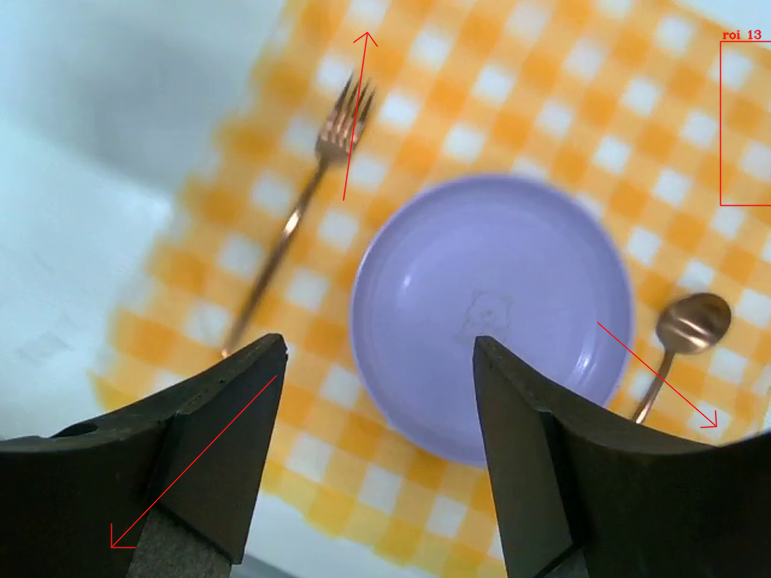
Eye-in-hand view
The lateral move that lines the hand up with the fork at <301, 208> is 5.9 cm to the left.
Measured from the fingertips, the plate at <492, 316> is 19.5 cm away.
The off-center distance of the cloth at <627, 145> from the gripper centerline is 17.6 cm to the right.
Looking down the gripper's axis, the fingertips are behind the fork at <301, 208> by 16.3 cm.
